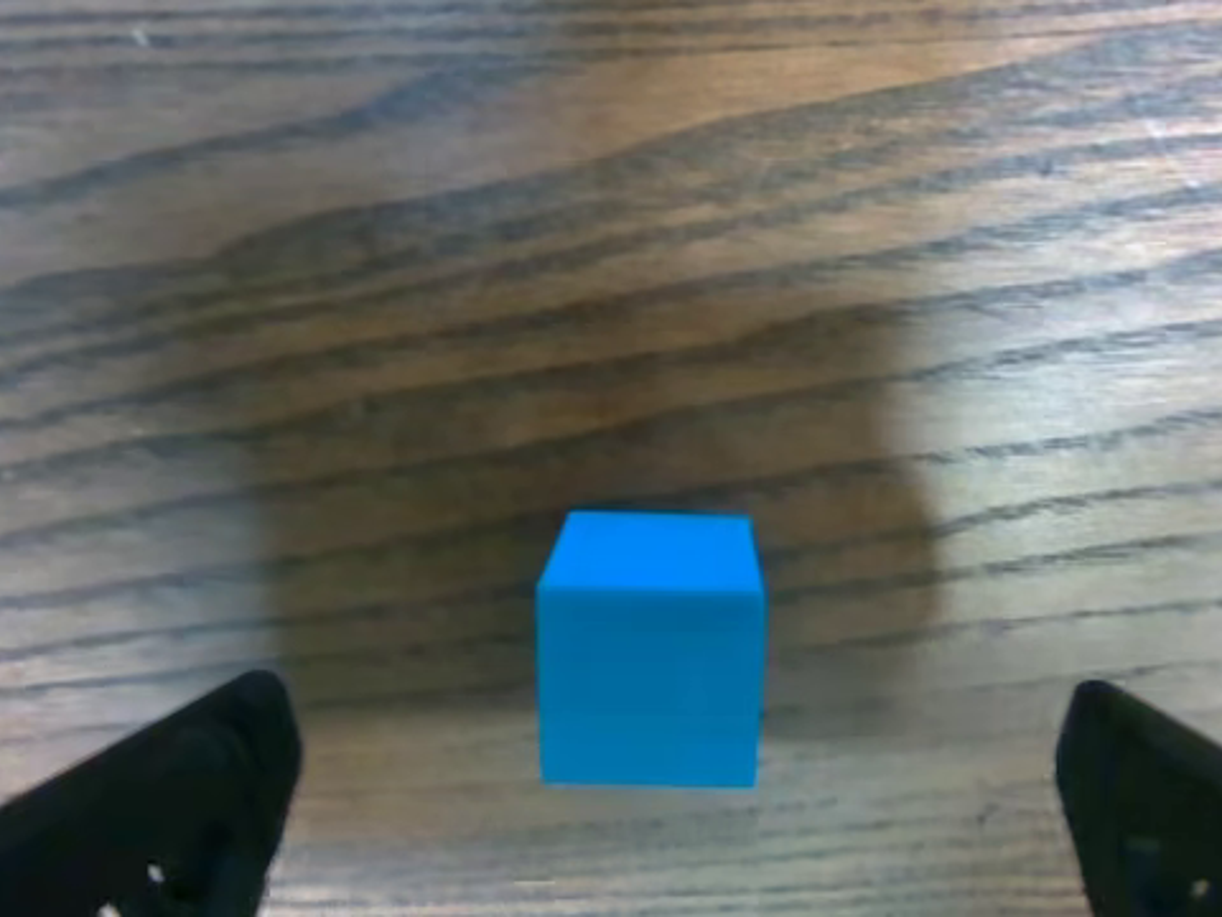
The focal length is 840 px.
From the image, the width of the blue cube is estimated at 0.026 m.
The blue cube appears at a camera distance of 0.094 m.
